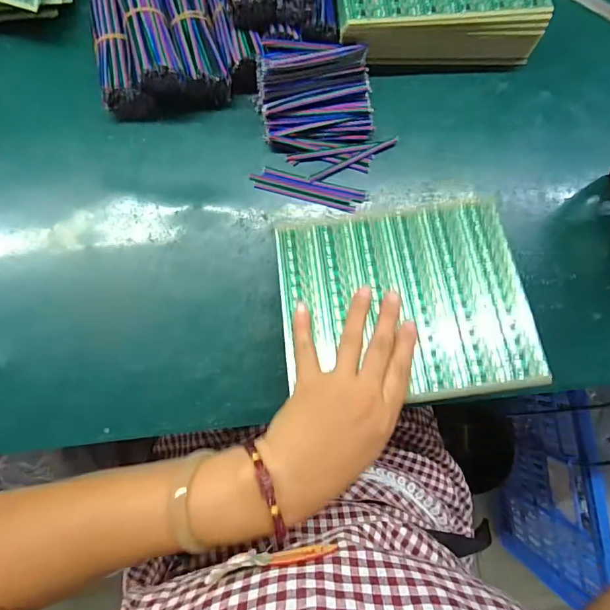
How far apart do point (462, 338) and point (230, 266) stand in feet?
0.684

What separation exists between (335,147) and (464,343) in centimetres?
21.8

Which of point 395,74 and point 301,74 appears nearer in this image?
point 301,74

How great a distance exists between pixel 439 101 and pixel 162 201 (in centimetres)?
28.9

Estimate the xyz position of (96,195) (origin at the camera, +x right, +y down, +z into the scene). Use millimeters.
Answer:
(-188, -99, 393)

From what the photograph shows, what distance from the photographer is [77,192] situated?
39.4 centimetres

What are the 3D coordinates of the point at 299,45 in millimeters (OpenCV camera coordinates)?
(-3, -237, 384)

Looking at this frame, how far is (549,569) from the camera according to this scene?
0.777 metres

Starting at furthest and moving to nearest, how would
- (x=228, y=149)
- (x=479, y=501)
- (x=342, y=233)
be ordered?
1. (x=479, y=501)
2. (x=228, y=149)
3. (x=342, y=233)

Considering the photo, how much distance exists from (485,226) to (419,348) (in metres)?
0.125

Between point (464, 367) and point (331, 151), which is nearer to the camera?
point (464, 367)

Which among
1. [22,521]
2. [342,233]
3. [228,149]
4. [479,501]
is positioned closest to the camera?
[22,521]

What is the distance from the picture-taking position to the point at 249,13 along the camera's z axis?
367mm

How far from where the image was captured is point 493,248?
338 mm

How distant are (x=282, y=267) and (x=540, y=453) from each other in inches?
28.93

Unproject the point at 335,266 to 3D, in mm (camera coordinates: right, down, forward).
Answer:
(27, -33, 350)

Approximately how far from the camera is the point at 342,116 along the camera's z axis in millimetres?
390

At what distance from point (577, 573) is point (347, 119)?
0.862 m

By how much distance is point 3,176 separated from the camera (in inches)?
15.48

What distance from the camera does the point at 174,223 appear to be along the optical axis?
0.385m

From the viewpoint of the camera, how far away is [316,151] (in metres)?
0.394

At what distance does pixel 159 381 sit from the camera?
0.357 meters

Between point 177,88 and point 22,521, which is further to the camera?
point 177,88
